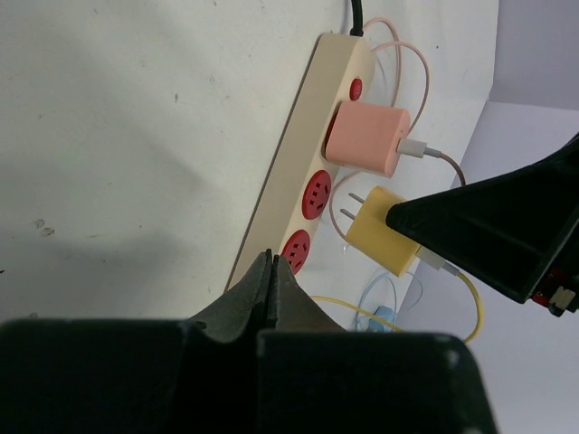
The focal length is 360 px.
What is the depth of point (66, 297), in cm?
16.0
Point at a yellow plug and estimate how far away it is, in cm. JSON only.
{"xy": [384, 239], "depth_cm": 21.3}
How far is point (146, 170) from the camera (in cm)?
17.3
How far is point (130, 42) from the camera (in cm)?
14.8
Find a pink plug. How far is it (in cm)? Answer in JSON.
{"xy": [366, 137], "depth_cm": 21.9}
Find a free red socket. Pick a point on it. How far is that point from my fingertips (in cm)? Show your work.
Where the fingertips would meet: pixel (274, 261), depth ≈ 14.9 cm
Free red socket: pixel (316, 192), depth ≈ 24.5 cm
Ahead = object depth - fingertip depth = 24.5 - 14.9 = 9.6 cm
Right of the fingertips ≈ 2.5 cm
Down from the fingertips ≈ -3.6 cm
Total distance = sqrt(ahead^2 + right^2 + down^2) = sqrt(9.6^2 + 2.5^2 + (-3.6)^2) = 10.6 cm
